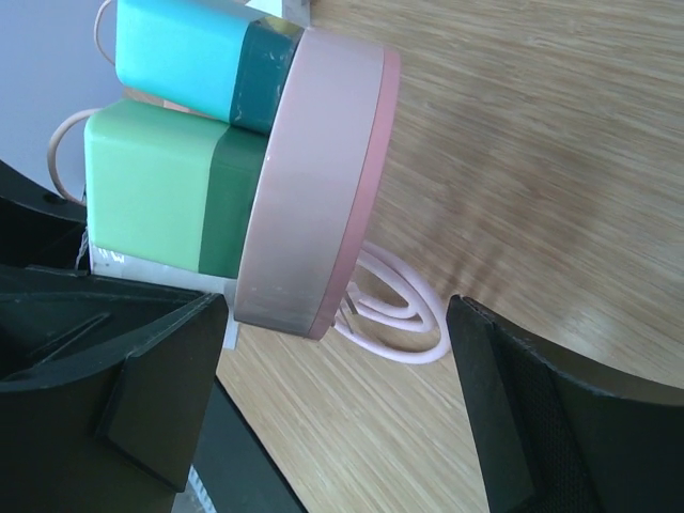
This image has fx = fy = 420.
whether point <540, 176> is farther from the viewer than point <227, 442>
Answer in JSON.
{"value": false}

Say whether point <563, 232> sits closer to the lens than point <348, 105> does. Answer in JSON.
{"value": false}

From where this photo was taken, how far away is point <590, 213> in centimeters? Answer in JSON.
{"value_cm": 20.9}

